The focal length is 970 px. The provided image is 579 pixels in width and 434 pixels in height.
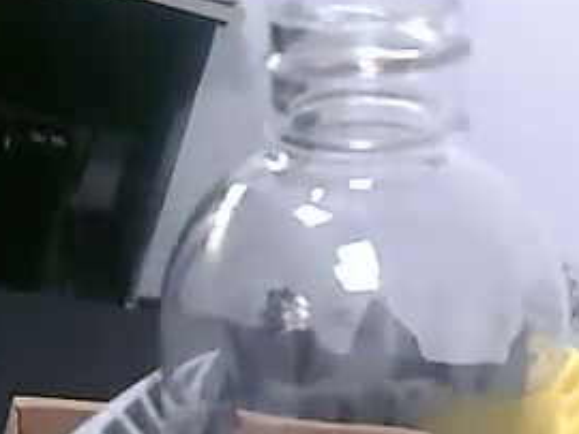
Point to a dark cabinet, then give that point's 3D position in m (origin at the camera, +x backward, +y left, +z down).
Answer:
(54, 157), at (-1.698, 0.399, -0.101)

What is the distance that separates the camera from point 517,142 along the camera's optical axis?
1269 millimetres

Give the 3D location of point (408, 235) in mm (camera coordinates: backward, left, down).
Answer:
(-99, -12, 2)

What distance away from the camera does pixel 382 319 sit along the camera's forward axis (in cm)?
9.7

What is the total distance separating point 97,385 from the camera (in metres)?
0.46

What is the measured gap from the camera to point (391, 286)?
98 mm

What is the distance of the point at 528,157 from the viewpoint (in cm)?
123.7

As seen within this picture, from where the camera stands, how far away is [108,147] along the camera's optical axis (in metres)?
1.70

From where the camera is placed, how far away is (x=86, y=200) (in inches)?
68.31

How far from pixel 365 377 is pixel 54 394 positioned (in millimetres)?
368

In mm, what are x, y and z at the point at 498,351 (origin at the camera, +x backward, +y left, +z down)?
(-100, -22, 14)

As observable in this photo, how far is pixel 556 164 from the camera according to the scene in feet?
3.88
